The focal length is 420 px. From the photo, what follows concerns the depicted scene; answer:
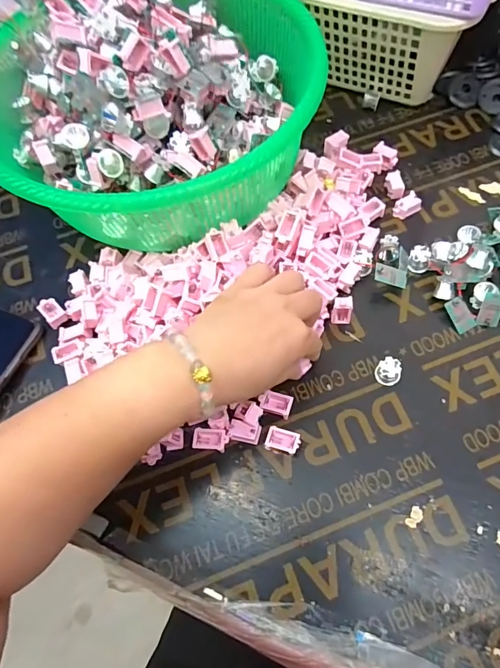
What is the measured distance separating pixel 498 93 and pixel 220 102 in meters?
0.341

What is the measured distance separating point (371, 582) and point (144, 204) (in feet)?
1.136

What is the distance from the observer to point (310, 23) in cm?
42.5

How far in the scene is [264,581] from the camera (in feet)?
1.026

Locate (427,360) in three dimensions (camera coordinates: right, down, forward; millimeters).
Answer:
(167, 26, 379)

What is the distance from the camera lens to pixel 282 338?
0.981 ft

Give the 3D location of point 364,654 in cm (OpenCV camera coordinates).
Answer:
(8.3, 23.6, 27.7)

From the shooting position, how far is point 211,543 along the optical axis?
332mm

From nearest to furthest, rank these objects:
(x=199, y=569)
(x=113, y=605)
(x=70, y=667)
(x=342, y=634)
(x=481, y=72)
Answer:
(x=342, y=634) < (x=199, y=569) < (x=481, y=72) < (x=70, y=667) < (x=113, y=605)

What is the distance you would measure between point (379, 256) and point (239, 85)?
0.218 m

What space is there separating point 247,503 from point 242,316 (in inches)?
6.26

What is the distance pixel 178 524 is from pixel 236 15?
52.8 centimetres

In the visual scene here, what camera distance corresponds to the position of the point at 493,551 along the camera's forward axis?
295mm

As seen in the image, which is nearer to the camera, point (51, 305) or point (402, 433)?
point (402, 433)

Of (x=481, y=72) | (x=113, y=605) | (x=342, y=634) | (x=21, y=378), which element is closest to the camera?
(x=342, y=634)

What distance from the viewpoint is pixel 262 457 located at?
1.180ft

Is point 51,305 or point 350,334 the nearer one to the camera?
point 350,334

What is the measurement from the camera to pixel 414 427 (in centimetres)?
35.2

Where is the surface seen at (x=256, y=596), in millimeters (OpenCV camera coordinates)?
(5, 206, 308)

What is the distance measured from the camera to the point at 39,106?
19.19 inches

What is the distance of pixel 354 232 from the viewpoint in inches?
17.20

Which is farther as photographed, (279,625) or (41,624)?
(41,624)

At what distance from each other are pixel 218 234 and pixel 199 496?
235 mm
